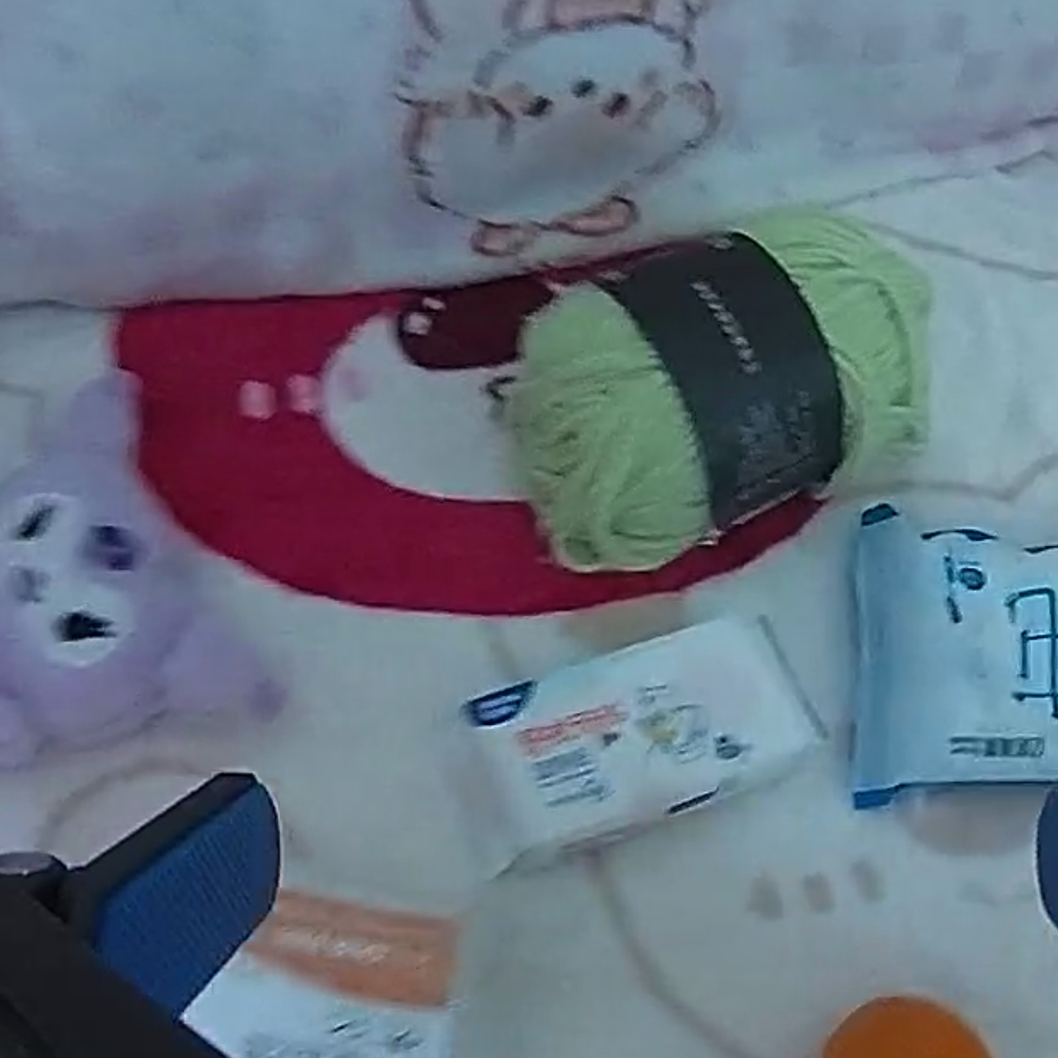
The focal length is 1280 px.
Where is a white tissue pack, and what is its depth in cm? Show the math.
Position in the image: (637, 760)
Edges: (474, 795), (794, 680)
Size in pixels = √((794 − 474)² + (795 − 680)²) = 340 px
Physical size ≈ 9.0 cm
Distance from the camera = focal length × physical size ÷ size in pixels = 1280 × 9.0 ÷ 340 = 33.9 cm
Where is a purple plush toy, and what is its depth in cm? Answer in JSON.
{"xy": [48, 620], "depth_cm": 29.2}
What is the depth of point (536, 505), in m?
0.339
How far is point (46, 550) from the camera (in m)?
0.299
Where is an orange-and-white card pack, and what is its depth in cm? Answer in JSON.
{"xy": [338, 1004], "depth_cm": 26.9}
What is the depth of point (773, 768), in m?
0.328
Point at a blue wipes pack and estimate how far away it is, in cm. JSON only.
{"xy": [1046, 674], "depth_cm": 34.2}
